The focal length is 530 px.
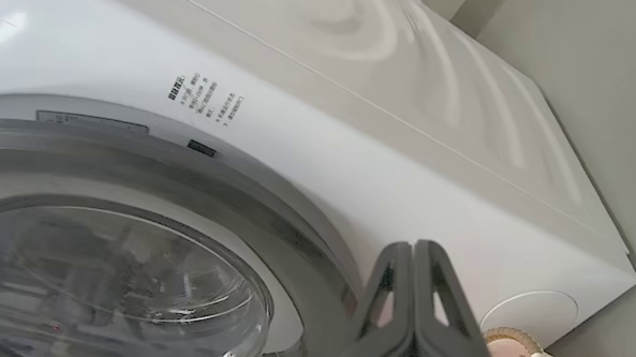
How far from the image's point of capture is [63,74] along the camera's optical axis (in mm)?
400

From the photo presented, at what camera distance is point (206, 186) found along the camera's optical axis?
401mm

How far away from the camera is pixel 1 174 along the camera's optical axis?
0.418 meters

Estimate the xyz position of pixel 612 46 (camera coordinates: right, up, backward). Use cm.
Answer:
(42.7, 19.3, -71.1)

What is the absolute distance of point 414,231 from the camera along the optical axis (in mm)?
472

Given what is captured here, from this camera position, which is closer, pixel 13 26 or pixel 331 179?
pixel 13 26

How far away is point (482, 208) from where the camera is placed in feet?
1.484

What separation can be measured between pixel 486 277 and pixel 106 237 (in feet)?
1.160

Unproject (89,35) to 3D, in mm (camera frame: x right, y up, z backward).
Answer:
(-154, 98, -380)

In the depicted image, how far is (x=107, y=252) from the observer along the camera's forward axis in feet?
1.687

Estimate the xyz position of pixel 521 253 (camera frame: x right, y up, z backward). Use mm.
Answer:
(194, -72, -484)

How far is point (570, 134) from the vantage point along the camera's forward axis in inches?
28.44

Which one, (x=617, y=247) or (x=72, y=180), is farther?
(x=617, y=247)

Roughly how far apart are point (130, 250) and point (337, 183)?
205 mm

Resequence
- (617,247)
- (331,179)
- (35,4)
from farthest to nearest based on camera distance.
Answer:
(617,247), (331,179), (35,4)

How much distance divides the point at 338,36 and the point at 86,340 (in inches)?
16.97

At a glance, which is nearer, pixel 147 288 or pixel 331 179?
pixel 331 179

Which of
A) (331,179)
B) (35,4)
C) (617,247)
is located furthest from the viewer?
(617,247)

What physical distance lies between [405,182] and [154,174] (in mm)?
194

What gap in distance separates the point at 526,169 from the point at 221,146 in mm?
315

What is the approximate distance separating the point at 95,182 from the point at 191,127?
3.08 inches

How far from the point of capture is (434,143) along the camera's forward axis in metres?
0.470

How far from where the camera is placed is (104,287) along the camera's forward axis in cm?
56.2
